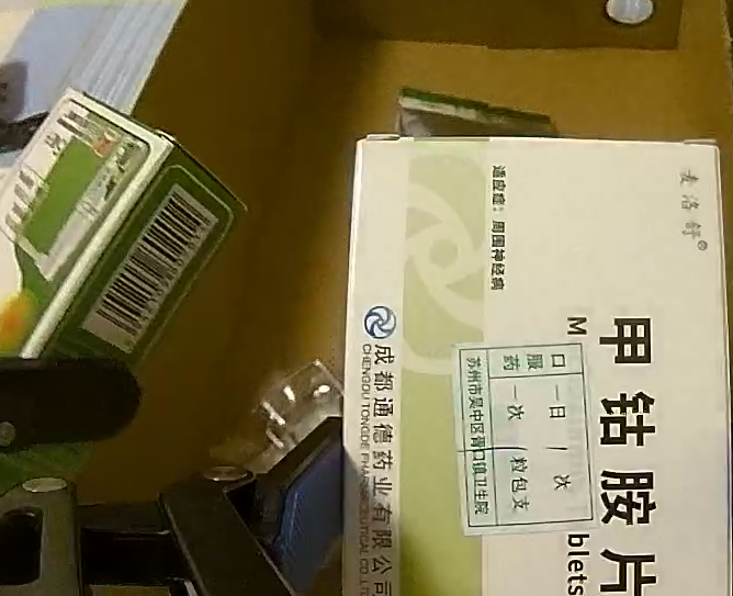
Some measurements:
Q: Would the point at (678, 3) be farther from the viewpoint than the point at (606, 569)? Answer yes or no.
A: yes
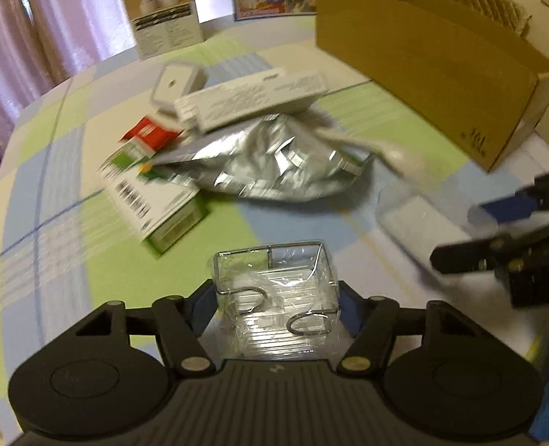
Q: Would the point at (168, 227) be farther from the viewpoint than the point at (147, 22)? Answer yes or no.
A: no
